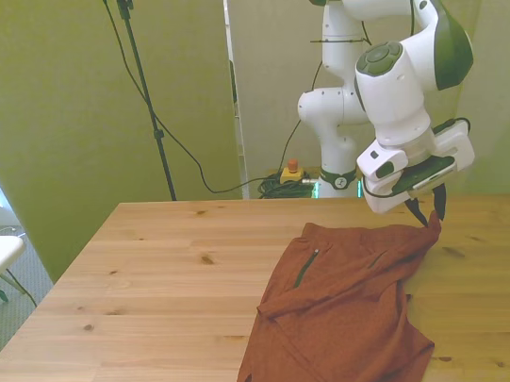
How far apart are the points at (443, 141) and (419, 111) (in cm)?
9.2
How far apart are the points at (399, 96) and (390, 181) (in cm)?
15.7
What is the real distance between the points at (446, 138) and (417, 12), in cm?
22.6
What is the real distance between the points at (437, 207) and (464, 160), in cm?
10.0
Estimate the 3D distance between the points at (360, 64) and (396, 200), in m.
0.242
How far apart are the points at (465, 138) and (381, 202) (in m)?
0.170
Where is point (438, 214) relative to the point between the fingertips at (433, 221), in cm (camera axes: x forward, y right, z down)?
-1.9, 0.3, -1.2
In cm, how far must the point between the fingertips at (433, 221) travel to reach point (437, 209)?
3.6
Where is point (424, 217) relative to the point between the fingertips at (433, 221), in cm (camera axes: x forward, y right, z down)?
-2.4, -2.6, -0.7
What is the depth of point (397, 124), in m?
0.557
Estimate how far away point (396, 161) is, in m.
0.596
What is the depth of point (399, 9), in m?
0.687
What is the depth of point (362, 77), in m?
0.533
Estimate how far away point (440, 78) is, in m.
0.579
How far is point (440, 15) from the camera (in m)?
0.588
